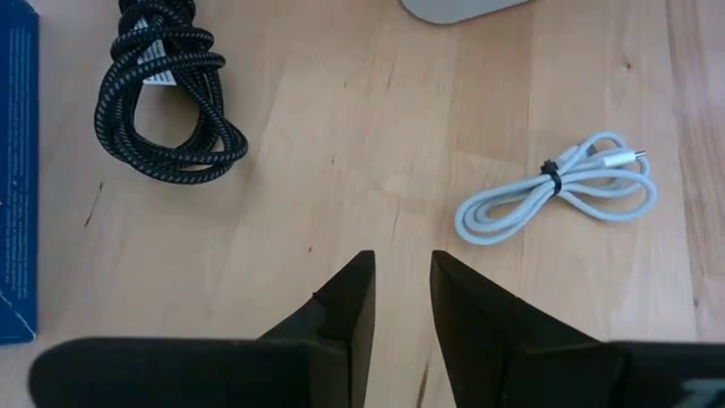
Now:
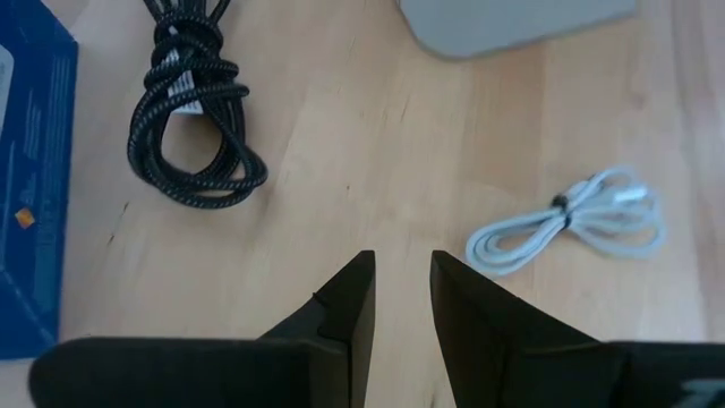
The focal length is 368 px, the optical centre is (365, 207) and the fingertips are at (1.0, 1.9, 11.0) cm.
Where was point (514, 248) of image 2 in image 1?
[504, 216]
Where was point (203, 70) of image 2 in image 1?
[175, 40]
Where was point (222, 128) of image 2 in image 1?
[199, 101]
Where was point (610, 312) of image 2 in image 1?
[599, 280]
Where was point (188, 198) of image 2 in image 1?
[163, 174]
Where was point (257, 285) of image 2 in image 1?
[241, 263]
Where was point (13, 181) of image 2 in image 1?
out of view
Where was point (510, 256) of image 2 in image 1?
[500, 224]
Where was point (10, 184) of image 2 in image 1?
out of view
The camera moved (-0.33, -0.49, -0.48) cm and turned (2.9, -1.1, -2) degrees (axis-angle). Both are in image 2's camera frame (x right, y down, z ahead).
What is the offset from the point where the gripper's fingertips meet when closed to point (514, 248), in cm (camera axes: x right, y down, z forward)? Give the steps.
In image 1: (504, 216)
Lens distortion: small
Corrected for the turn = (504, 216) rotated by (-2.9, 1.1, 2) degrees = (512, 240)
Parallax in y = 240 - 248 = -8 px, too small to triangulate
Depth by eye ≈ 17.5 cm
Right of the camera = (x - centre x) × depth / focal length = (514 - 365) × 17.5 / 368 = 7.1 cm
Down from the camera = (y - centre y) × depth / focal length = (248 - 207) × 17.5 / 368 = 1.9 cm
Offset = (right, down, depth) - fingertips = (7.1, 1.9, 17.5) - (1.0, 1.9, 11.0) = (6.1, 0.0, 6.5) cm
Is that point where the fingertips would close? no
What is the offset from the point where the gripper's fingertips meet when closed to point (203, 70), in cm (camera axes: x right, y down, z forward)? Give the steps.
In image 1: (175, 40)
Lens distortion: small, but the shift is too small to rely on once the turn is undone
Depth by eye ≈ 17.9 cm
Right of the camera = (x - centre x) × depth / focal length = (203 - 365) × 17.9 / 368 = -7.9 cm
Down from the camera = (y - centre y) × depth / focal length = (70 - 207) × 17.9 / 368 = -6.7 cm
Offset = (right, down, depth) - fingertips = (-7.9, -6.7, 17.9) - (1.0, 1.9, 11.0) = (-8.9, -8.6, 6.9) cm
Is that point where the fingertips would close? no
